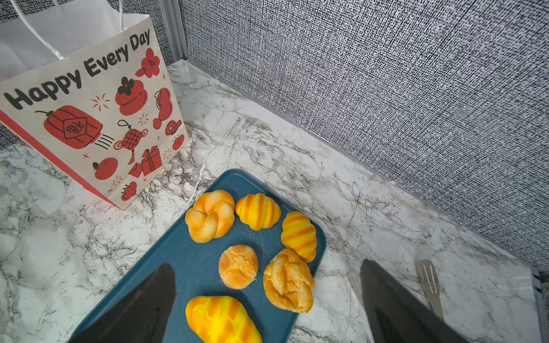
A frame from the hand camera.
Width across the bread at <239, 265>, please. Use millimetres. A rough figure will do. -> 66 millimetres
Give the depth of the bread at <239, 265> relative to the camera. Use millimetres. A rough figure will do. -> 322 millimetres
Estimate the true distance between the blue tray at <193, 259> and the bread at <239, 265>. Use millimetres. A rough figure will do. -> 94 millimetres
